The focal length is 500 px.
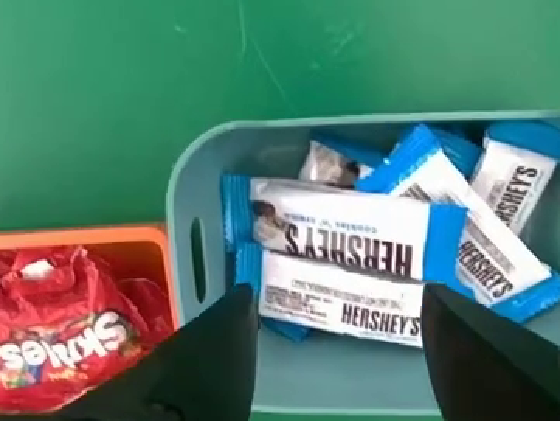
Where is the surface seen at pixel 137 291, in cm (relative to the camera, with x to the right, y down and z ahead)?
(-5.9, 3.4, 21.2)

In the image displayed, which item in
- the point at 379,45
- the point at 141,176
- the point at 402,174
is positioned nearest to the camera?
the point at 402,174

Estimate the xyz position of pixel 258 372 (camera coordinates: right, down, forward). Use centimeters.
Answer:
(-0.8, 6.4, 20.1)

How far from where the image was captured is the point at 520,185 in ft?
0.622

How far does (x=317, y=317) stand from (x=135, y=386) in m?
0.148

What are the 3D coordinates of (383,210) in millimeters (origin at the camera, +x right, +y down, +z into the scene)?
(38, 0, 183)

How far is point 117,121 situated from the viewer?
8.86 inches

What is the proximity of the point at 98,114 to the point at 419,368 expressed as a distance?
172 mm

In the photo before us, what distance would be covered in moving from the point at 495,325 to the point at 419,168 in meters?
0.108

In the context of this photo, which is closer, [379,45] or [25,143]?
[379,45]

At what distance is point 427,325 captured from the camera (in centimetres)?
11.1

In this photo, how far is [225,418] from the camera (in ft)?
0.247

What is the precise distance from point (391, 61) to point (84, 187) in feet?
0.478

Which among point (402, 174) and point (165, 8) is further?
point (165, 8)

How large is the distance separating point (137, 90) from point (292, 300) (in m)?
0.111

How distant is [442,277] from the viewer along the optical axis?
0.186 m

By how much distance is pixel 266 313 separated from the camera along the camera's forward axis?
0.214 m

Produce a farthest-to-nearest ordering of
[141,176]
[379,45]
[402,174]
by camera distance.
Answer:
1. [141,176]
2. [379,45]
3. [402,174]

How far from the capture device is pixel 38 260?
0.204 metres

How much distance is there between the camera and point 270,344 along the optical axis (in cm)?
21.8

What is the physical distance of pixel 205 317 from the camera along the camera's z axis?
8.4cm

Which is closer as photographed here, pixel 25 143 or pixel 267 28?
pixel 267 28
